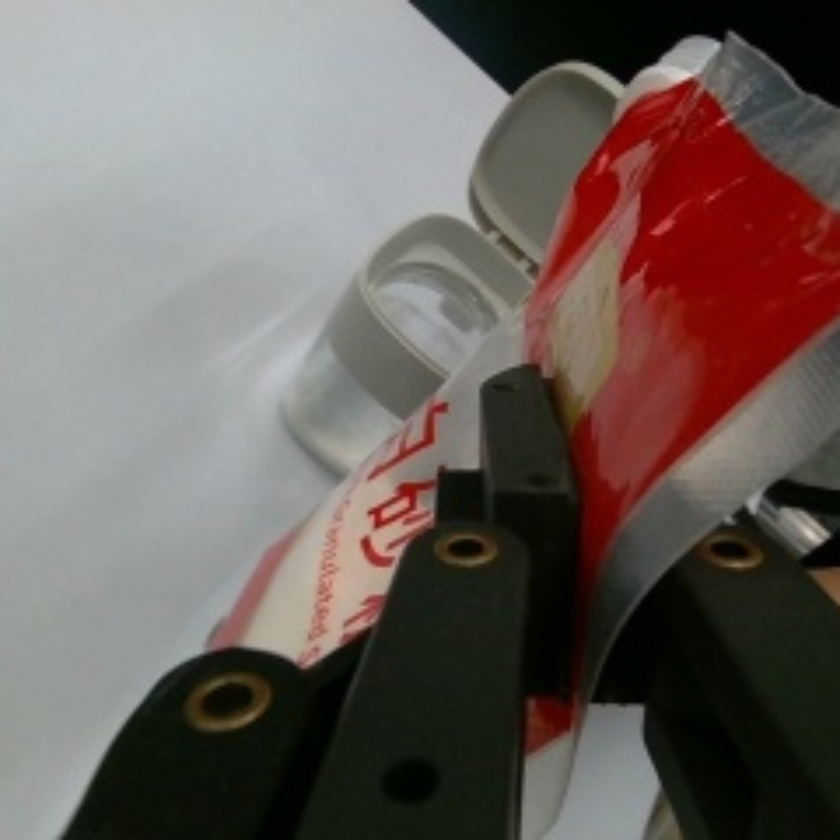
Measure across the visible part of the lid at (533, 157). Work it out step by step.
Physical span ≈ 7.5 cm
Endpoints: (496, 231), (583, 63)
Span in the image = √((583 − 496)² + (231 − 63)²) = 189 px
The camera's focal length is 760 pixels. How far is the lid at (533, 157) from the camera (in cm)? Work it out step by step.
Distance from the camera = focal length × physical span ÷ span in the image = 760 × 7.5 ÷ 189 = 30.2 cm
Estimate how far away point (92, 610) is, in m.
0.278
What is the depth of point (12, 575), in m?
0.270
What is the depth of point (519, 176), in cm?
30.9
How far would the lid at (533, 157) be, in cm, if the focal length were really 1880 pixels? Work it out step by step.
Distance from the camera = focal length × physical span ÷ span in the image = 1880 × 7.5 ÷ 189 = 74.6 cm
